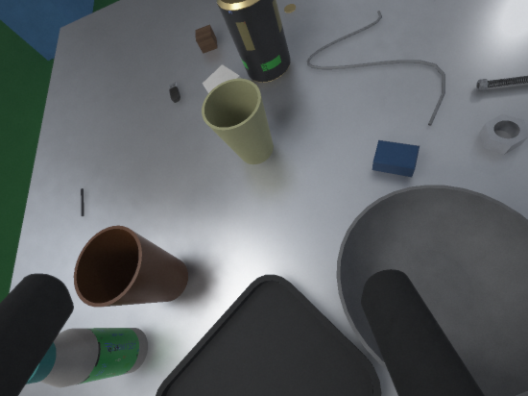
Q: Measure the gap from the fingertips to the bowl near (466, 282). Tell me briefly.
A: I estimate 27.0 cm.
Q: For alignment with the bottle near (91, 356), would you move the gripper left or right? Tell me briefly.
A: Looks like left.
Q: Give me the range from the camera to the can near (254, 23). Tell me briefly.
A: Somewhere near 34.4 cm.
Q: How far ahead, along the approach direction, is the block near (396, 158) from the gripper fingers? Tell me briefly.
A: Around 22.5 cm forward.
Q: Would the gripper still be short of the tray near (271, 362) after advancing 5.9 cm in the direction it points? Write 1 for yes and 0 for no.
A: 1
Q: Distance the end effector must still advance to come level with the bottle near (91, 356)? Tell me briefly.
A: About 10.4 cm.
Q: how much further does the gripper need to advance to be level with the cup near (233, 111)
Tell me briefly.
A: 29.6 cm ahead.
